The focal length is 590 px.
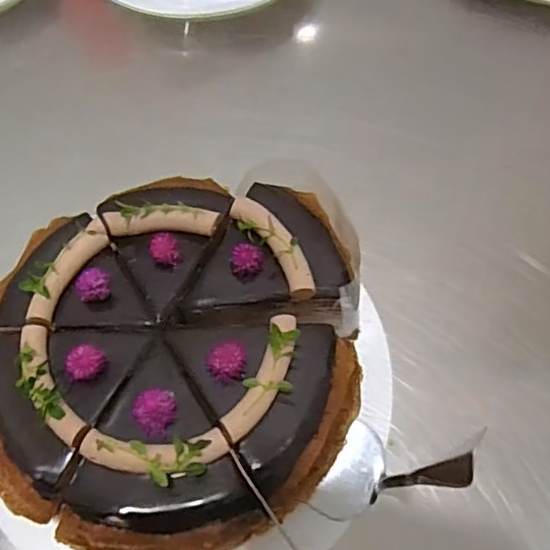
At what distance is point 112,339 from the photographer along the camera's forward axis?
263 millimetres

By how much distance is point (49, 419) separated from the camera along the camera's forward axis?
0.764 ft

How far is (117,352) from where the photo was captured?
0.261 m

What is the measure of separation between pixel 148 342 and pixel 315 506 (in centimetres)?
10.6

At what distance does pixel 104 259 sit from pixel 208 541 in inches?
5.14

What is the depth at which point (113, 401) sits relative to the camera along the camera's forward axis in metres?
0.248

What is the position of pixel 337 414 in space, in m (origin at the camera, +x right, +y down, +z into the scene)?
(0.025, 0.058, 0.256)

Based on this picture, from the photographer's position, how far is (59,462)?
0.769ft

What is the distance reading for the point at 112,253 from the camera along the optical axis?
0.918 feet

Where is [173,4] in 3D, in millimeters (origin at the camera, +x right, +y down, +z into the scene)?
(-78, -208, 437)

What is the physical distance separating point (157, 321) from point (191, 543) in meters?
0.091

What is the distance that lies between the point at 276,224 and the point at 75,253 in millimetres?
94

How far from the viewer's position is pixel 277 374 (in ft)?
0.806

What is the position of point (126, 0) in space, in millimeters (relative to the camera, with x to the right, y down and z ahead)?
(-115, -212, 435)

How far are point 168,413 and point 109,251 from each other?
87 mm

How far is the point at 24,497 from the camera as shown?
240 mm

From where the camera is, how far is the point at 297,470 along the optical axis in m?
0.245

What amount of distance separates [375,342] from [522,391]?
22.9 centimetres
